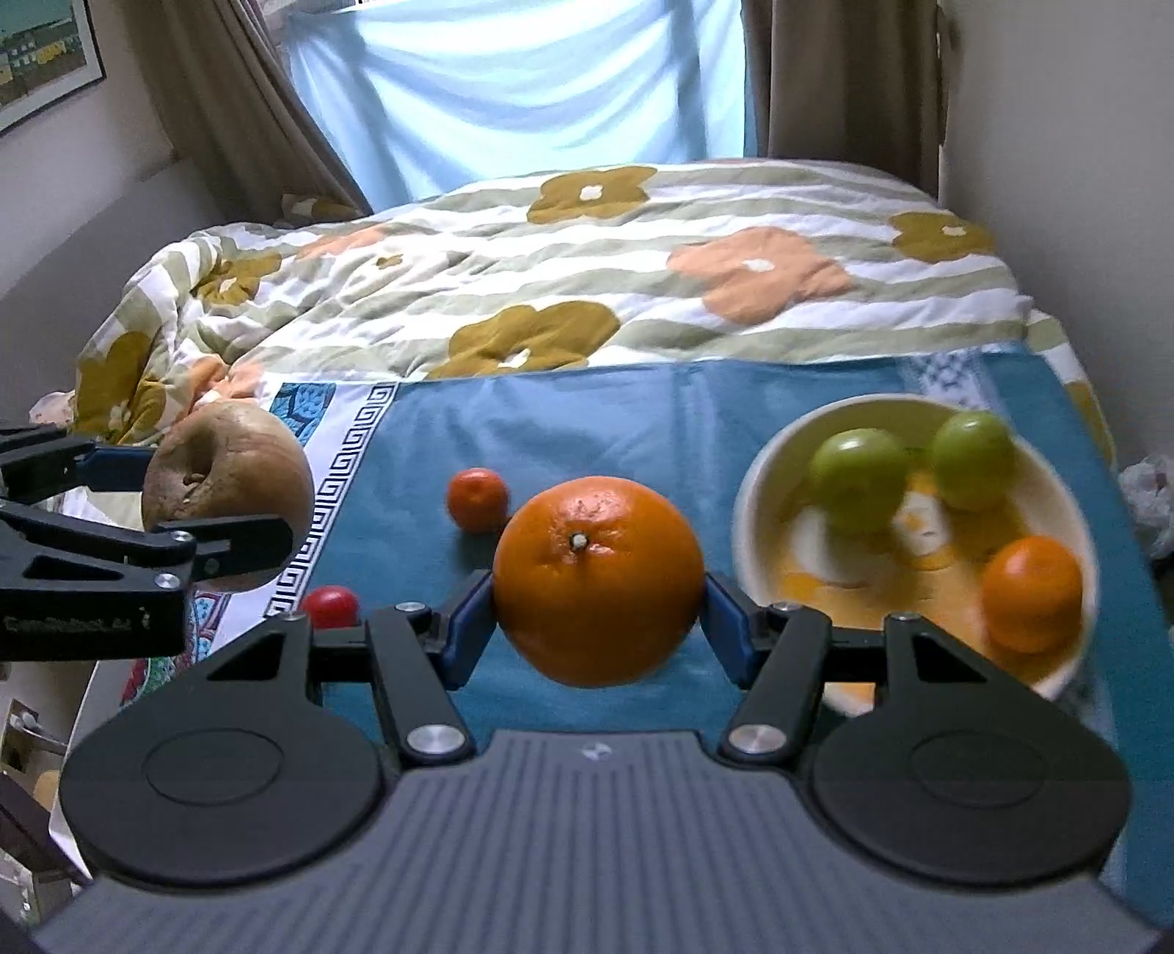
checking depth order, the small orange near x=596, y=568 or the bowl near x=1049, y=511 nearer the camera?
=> The small orange is closer to the camera.
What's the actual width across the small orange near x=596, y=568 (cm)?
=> Maybe 5.0cm.
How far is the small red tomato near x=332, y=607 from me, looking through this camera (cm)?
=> Looks like 26.5cm.
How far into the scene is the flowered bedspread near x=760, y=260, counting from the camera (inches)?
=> The depth is 32.1in.
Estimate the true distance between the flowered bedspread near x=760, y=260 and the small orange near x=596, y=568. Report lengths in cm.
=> Around 81.9cm.
